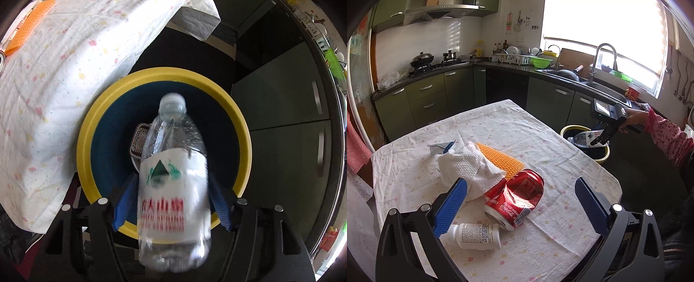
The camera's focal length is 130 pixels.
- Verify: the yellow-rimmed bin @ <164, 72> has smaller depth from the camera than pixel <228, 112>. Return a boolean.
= True
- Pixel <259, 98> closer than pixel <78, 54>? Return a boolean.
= False
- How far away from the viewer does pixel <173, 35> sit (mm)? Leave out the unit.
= 826
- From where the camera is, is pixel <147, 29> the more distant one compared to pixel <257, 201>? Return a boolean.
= False
